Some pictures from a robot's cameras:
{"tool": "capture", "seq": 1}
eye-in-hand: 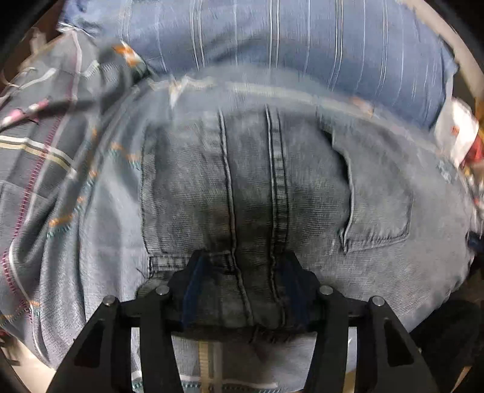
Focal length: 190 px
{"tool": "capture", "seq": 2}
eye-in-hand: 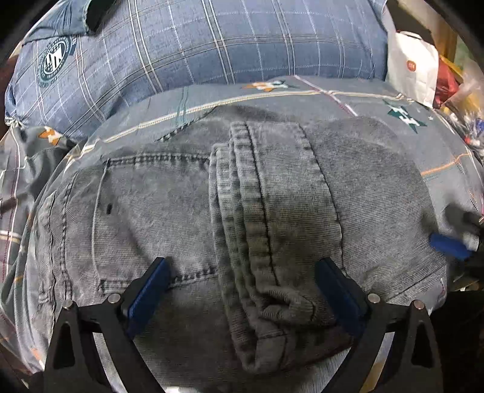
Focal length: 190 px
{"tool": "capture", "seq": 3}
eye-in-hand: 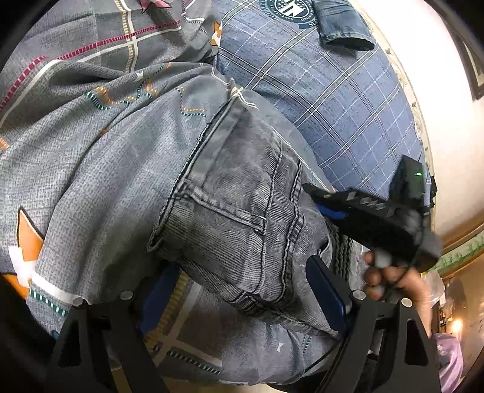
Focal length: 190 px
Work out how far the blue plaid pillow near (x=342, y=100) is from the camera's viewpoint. 36.4 cm
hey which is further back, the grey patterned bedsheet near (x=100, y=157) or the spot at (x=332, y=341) the spot at (x=332, y=341)
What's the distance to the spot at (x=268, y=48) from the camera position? 29.7 cm
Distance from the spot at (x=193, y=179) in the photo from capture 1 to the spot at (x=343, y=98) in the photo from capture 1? 37.7 cm
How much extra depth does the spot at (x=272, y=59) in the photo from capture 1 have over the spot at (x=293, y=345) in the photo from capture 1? 19.2 cm
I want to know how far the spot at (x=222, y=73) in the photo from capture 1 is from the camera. 26.6 cm
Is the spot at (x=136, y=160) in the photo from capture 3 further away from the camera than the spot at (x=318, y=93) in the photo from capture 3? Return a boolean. false
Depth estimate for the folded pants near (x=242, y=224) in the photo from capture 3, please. 11.7 cm
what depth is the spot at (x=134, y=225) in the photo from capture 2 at 10.6 cm
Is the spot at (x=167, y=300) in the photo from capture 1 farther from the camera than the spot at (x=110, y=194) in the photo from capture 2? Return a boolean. false
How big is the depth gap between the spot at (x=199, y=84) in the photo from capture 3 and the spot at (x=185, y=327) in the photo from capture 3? 10.4 cm
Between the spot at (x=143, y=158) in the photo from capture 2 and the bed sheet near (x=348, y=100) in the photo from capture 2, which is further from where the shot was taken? the bed sheet near (x=348, y=100) in the photo from capture 2
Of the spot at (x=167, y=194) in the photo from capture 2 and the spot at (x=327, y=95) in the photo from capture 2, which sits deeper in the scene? the spot at (x=327, y=95) in the photo from capture 2
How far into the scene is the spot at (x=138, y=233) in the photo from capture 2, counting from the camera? 10.4 cm
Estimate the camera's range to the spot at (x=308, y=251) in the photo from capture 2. 9.3 cm
